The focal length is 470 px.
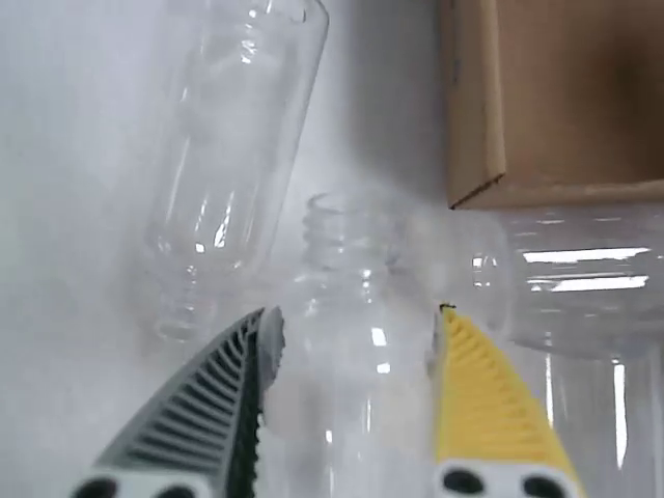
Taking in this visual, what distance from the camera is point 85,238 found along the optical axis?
0.184 m

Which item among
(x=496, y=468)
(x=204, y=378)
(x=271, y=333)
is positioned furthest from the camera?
(x=271, y=333)

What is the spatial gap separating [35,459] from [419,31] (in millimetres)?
222

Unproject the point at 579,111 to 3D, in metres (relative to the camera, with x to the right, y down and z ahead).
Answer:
(0.093, -0.053, 0.178)

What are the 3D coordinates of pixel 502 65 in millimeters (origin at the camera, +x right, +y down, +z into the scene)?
(64, -70, 178)

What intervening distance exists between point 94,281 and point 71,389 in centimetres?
4.2

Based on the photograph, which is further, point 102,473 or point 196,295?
point 196,295

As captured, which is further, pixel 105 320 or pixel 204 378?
pixel 105 320

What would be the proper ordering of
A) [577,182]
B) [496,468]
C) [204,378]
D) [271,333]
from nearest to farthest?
[496,468], [204,378], [271,333], [577,182]

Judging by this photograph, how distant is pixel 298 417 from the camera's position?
176mm

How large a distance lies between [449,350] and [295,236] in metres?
0.090

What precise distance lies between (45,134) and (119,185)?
0.122ft

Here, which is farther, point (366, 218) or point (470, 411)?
point (366, 218)

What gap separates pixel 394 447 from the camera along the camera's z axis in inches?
6.83

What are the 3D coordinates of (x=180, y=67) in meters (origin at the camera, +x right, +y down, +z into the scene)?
(-0.061, -0.073, 0.187)

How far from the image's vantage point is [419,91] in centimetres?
18.4

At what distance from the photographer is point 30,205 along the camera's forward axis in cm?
18.5

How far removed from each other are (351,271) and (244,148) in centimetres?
6.4

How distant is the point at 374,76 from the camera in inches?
7.27

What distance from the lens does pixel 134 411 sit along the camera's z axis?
178 mm

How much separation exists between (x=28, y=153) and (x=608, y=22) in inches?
9.13

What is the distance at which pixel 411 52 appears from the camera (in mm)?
185

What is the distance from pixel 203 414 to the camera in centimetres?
8.8
